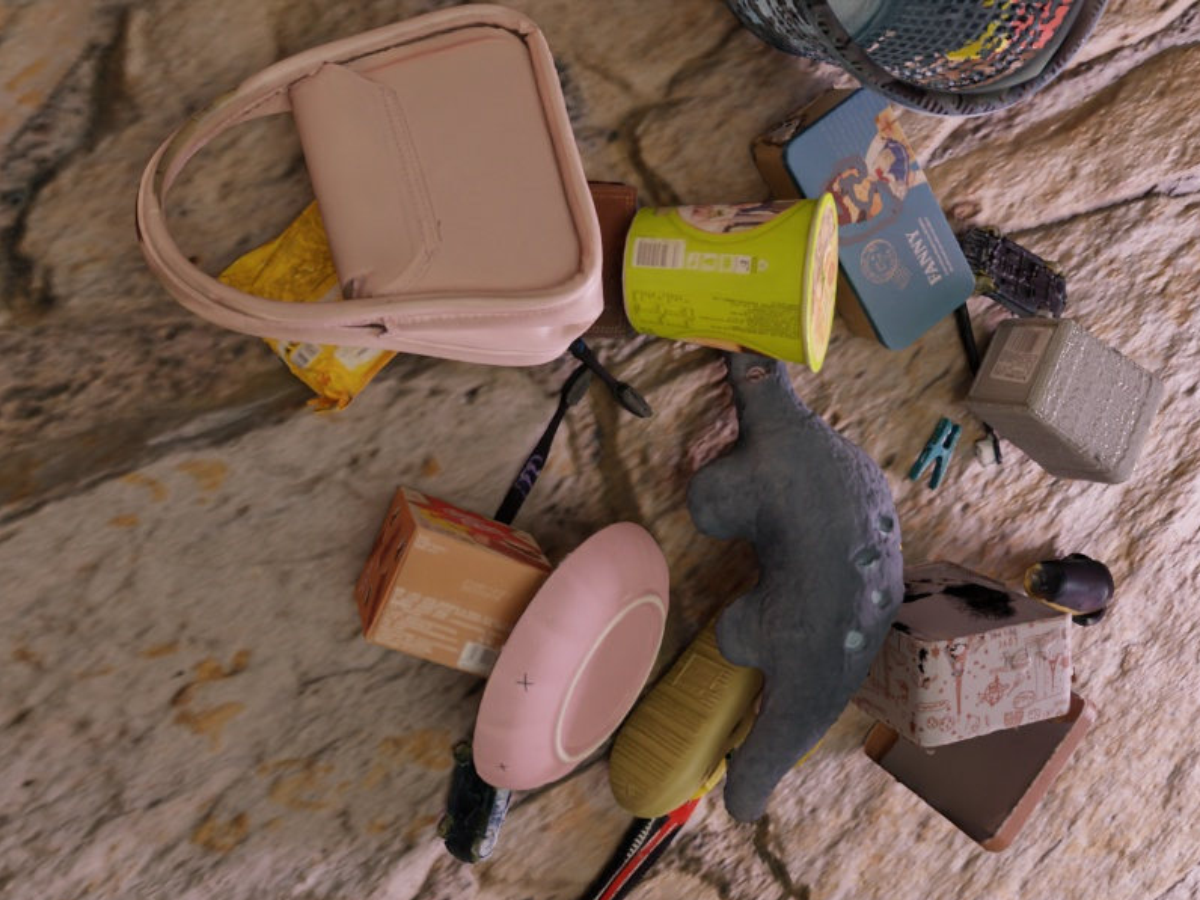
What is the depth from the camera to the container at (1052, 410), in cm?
104.2
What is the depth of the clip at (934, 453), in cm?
106.0
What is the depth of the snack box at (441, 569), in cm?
86.6
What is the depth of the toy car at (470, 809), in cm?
95.1
